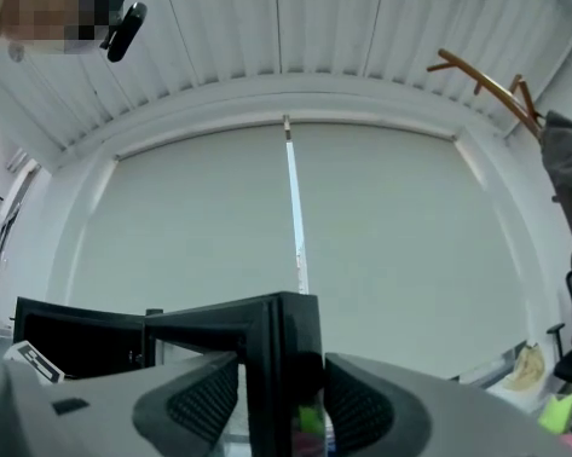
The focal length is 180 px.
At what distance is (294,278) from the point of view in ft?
2.910

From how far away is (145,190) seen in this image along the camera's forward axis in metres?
1.222

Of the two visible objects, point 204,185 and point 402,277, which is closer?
point 402,277

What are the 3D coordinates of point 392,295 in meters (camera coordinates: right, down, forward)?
(0.559, 0.332, 0.829)

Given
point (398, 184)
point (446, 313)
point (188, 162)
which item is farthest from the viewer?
point (188, 162)

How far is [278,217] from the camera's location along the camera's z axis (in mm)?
1059

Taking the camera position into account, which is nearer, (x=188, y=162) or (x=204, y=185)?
(x=204, y=185)

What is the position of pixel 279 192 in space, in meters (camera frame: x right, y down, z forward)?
(-0.037, -0.223, 1.142)

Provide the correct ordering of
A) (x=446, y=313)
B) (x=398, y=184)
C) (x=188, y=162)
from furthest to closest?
(x=188, y=162) → (x=398, y=184) → (x=446, y=313)

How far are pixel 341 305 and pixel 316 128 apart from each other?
53.94 inches

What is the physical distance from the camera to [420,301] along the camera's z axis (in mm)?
806

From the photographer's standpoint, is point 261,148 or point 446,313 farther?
point 261,148

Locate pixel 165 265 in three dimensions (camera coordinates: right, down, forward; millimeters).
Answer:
(-708, 195, 930)

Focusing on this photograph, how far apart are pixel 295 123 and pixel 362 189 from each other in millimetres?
833

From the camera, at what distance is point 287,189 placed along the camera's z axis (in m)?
1.154

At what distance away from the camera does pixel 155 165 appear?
4.444 feet

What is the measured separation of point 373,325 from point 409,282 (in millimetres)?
325

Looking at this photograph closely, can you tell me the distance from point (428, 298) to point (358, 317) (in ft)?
1.456

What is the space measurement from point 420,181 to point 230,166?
139.3cm

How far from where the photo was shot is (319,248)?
96.0cm

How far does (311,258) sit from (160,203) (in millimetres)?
1093

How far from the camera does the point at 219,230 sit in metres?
1.027

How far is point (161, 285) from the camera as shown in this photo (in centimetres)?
87.2
